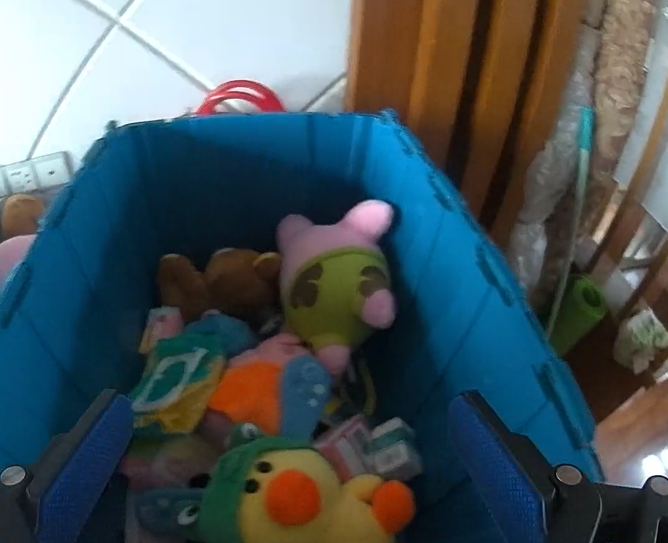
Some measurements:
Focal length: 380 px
Depth of the blue bin near (479, 291) from the viewer? (in m) No need to be exact. Number only.
Answer:
0.30
i need the depth for the spot at (285, 519)
(in m) No need to be exact. Number only.
Answer:
0.23
The pink-and-green plush near (335, 285) vs the yellow duck plush near (316, 515), which is nearer the lens?
Answer:
yellow duck plush
what is distance of the spot at (162, 32) to the camera
(in m) No need to be exact. Number only.
Answer:
0.55
What depth would a depth sensor at the camera report for the spot at (8, 446)? (in m) No need to be exact. Number only.
Answer:
0.16
Is the gap between the camera and the spot at (210, 491) smaller than 0.5 meters?
Answer:
Yes.
What distance is there between the yellow duck plush near (316, 515) and the blue bin near (479, 291)? (in m) No need to be exact. Number only.
Answer:
0.21
